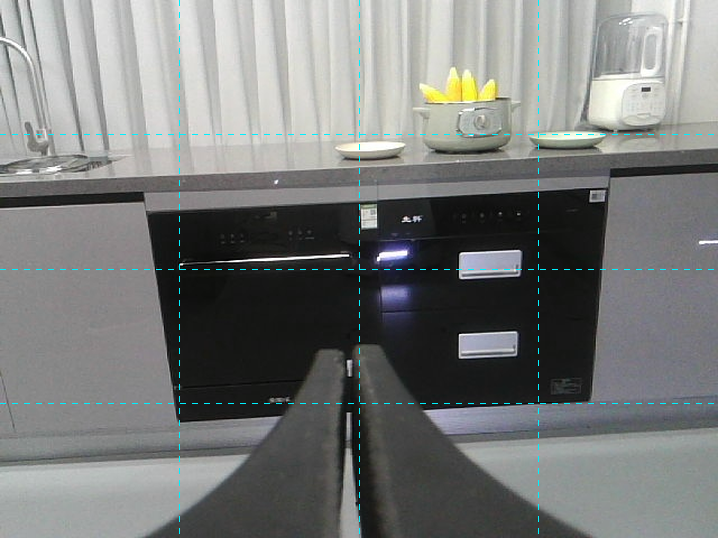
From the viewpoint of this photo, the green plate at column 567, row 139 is 1.5 m away.
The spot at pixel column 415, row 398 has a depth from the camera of 1.6 m.
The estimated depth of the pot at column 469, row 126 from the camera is 1.5 m.
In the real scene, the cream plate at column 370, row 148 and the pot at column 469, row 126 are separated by 0.3 m, point to point.
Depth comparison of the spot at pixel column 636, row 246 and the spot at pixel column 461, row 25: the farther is the spot at pixel column 461, row 25.
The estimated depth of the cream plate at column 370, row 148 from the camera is 1.6 m.
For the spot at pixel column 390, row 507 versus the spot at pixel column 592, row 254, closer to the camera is the spot at pixel column 390, row 507.
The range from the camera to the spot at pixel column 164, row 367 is 1.5 m.
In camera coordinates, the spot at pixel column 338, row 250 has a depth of 1.4 m.
